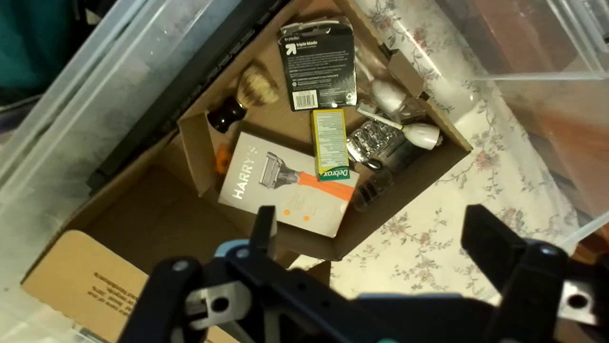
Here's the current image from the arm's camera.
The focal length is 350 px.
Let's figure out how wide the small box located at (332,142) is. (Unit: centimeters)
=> 4.6 cm
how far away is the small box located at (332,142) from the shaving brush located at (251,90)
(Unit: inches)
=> It's about 5.2 in.
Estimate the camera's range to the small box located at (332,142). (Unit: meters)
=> It's about 0.501 m away.
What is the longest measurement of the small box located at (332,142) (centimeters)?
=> My estimate is 10.3 cm.
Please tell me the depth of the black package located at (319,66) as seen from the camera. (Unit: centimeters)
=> I'd estimate 47.6 cm.
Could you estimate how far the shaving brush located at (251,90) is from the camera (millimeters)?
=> I'd estimate 476 mm.
